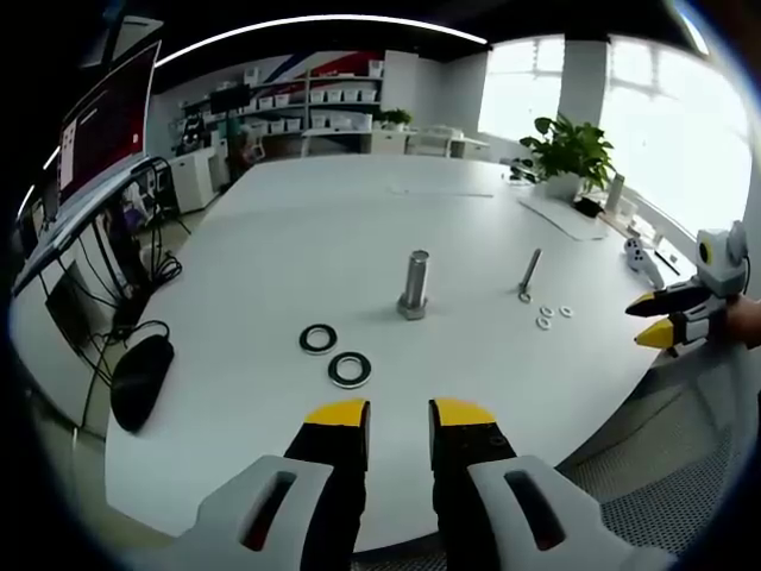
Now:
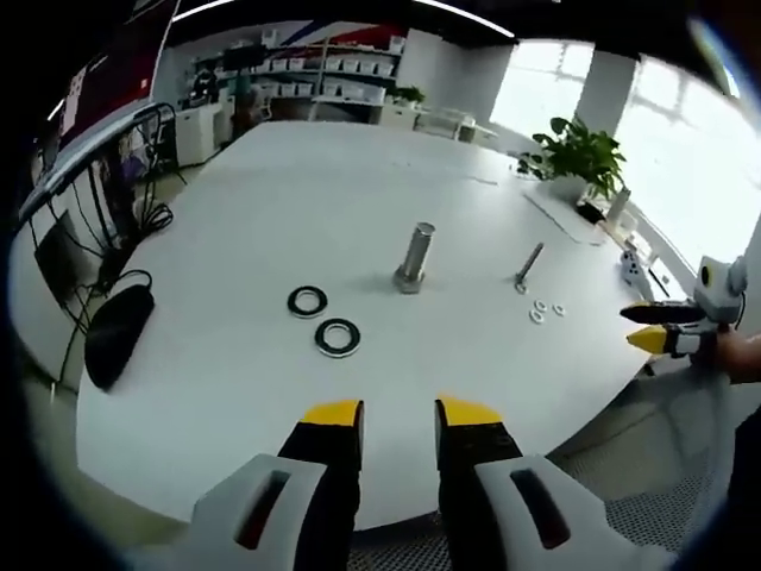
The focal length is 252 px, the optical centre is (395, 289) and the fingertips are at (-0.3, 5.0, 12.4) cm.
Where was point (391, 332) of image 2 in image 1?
[401, 359]
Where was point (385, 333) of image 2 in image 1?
[395, 361]
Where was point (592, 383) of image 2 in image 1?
[609, 380]
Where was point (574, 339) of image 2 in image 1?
[586, 338]
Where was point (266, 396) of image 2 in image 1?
[287, 430]
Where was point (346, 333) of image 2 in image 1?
[357, 365]
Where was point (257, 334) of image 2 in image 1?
[273, 374]
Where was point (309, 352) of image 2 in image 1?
[323, 386]
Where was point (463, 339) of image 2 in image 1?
[471, 357]
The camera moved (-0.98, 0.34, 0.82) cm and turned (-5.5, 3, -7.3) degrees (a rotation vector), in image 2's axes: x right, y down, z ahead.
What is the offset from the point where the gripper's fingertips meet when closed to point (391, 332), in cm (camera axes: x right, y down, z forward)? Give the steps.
Same point in image 1: (401, 359)
Lens distortion: too large to triangulate
Depth ≈ 21.2 cm
Right of the camera = (x - centre x) · depth / focal length = (391 - 395) · 21.2 / 252 = -0.3 cm
Down from the camera = (y - centre y) · depth / focal length = (332 - 289) · 21.2 / 252 = 3.6 cm
From the fingertips = (right, down, depth) - fingertips = (-0.3, 3.6, 21.2) - (-0.3, 5.0, 12.4) = (0.0, -1.4, 8.8) cm
Between the fingers? no
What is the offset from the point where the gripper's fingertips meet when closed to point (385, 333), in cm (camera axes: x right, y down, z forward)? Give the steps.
Same point in image 1: (395, 361)
Lens distortion: too large to triangulate
Depth ≈ 20.9 cm
Right of the camera = (x - centre x) · depth / focal length = (385 - 395) · 20.9 / 252 = -0.8 cm
Down from the camera = (y - centre y) · depth / focal length = (333 - 289) · 20.9 / 252 = 3.6 cm
From the fingertips = (right, down, depth) - fingertips = (-0.8, 3.6, 20.9) - (-0.3, 5.0, 12.4) = (-0.5, -1.4, 8.5) cm
Between the fingers? no
